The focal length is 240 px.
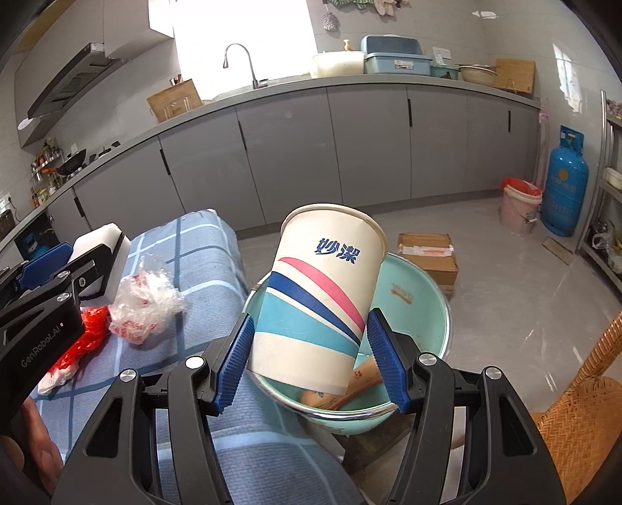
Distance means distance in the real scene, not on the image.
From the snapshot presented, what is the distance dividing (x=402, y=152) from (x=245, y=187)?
2.726ft

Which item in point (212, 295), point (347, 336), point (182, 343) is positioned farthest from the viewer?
point (212, 295)

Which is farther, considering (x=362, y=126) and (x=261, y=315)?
(x=362, y=126)

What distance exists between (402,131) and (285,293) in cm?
122.7

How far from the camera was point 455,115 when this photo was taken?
961 millimetres

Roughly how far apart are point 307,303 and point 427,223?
1.281m

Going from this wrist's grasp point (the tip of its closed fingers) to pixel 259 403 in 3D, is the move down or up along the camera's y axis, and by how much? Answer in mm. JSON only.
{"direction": "down", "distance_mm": 87}

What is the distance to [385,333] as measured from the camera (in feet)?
0.311

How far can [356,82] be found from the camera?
0.867 meters

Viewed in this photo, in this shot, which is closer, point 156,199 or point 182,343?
point 182,343

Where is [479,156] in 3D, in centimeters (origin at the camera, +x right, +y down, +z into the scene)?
(105.6, -60.2, 110.5)

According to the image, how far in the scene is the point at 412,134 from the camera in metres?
1.038

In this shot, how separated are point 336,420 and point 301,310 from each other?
0.111 m

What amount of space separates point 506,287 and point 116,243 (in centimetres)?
116.6

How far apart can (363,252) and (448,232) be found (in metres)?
1.225

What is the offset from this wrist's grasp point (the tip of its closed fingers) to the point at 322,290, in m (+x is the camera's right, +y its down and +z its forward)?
(0.005, -0.022, -0.029)

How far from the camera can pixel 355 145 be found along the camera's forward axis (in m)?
1.069

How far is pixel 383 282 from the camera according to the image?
0.310m

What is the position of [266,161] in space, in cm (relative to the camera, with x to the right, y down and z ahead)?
(-20.1, -44.8, 108.7)

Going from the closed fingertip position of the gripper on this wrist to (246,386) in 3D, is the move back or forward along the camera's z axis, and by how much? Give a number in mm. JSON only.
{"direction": "forward", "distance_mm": 49}

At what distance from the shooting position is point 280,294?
10.5cm

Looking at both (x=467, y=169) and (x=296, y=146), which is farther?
(x=467, y=169)

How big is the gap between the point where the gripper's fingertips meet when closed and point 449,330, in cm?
14.0

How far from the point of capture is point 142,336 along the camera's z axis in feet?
0.673

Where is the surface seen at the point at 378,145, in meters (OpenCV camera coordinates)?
(0.353, -0.545, 1.074)

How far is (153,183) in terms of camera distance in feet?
3.492

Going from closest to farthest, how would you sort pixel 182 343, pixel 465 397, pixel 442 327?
1. pixel 465 397
2. pixel 442 327
3. pixel 182 343
